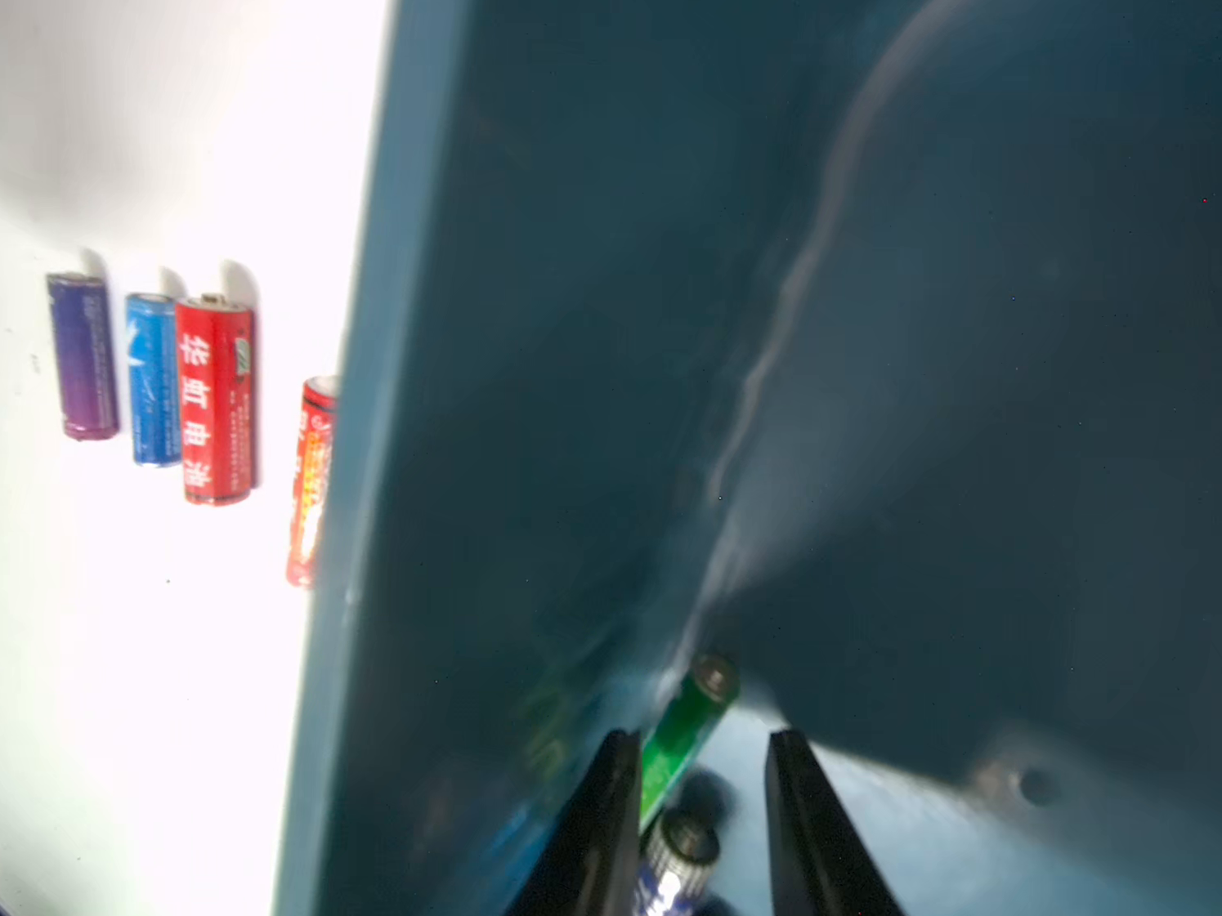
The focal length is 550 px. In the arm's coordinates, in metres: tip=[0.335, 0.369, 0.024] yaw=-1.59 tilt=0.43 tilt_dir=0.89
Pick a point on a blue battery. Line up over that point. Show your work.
Blue battery: at (151, 310)
Spot straight below the gripper: (701, 738)
Gap right in the picture: about -0.144 m
Gap up in the picture: about 0.071 m
Picture right, in the arm's axes = (cos(yaw), sin(yaw)) = (cos(-1.59), sin(-1.59)) = (-0.019, -1.000)
Picture up, in the arm's axes = (-sin(yaw), cos(yaw)) = (1.000, -0.019)
Move = gap right * picture right + gap up * picture up = -0.144 * (-0.019, -1.000) + 0.071 * (1.000, -0.019) = (0.074, 0.143) m
Goal = tip + move = (0.335, 0.369) + (0.074, 0.143) = (0.409, 0.512) m
Distance to move = sqrt(0.074^2 + 0.143^2) = 0.161 m
Lined up before the move (within 0.02 m)? 0.161 >= 0.02, so no
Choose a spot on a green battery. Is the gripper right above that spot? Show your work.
Green battery: at (707, 694)
Spot straight below the gripper: (701, 738)
Gap right in the picture: about 0.001 m
Gap up in the picture: about 0.008 m
Picture right, in the arm's axes = (cos(yaw), sin(yaw)) = (cos(-1.59), sin(-1.59)) = (-0.019, -1.000)
Picture up, in the arm's axes = (-sin(yaw), cos(yaw)) = (1.000, -0.019)
Move = gap right * picture right + gap up * picture up = 0.001 * (-0.019, -1.000) + 0.008 * (1.000, -0.019) = (0.008, -0.001) m
Goal = tip + move = (0.335, 0.369) + (0.008, -0.001) = (0.343, 0.368) m
Distance to move = sqrt(0.008^2 + (-0.001)^2) = 0.008 m
Lined up (within 0.02 m)? 0.008 < 0.02, so yes
